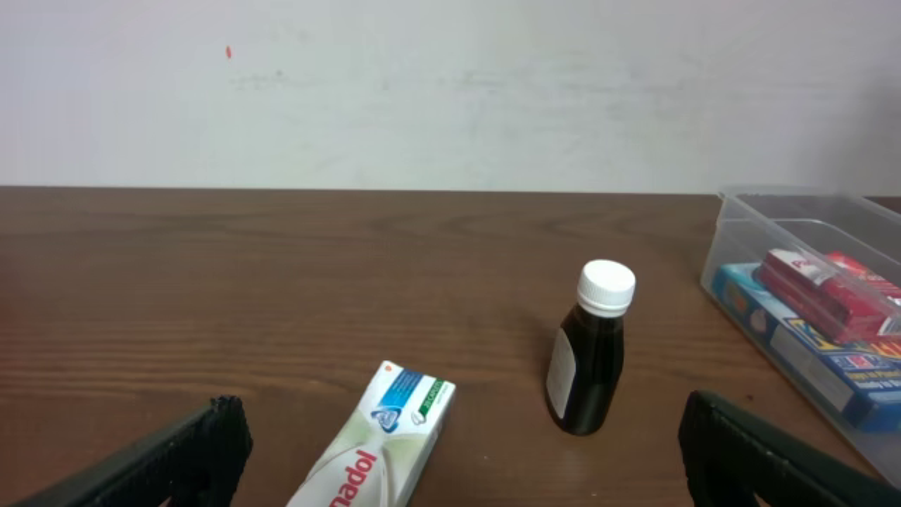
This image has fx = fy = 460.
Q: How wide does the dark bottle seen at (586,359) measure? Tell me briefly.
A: 4.1 centimetres
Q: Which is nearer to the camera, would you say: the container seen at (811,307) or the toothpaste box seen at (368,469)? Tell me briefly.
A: Pretty sure it's the toothpaste box.
